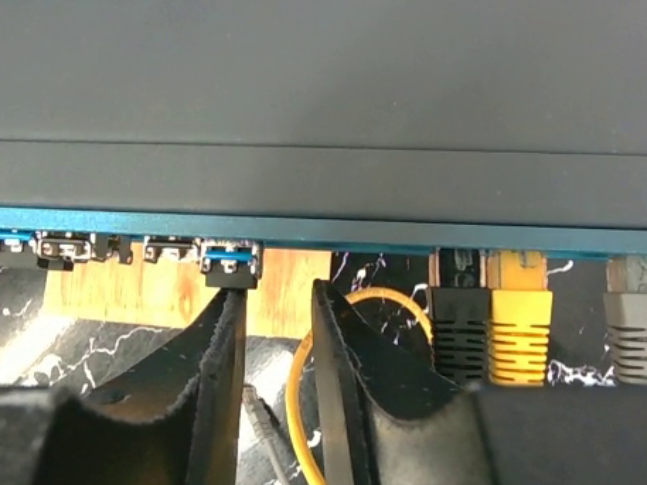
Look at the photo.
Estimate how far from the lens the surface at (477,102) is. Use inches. approximately 4.8in
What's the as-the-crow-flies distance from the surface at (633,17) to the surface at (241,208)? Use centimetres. approximately 9.6cm
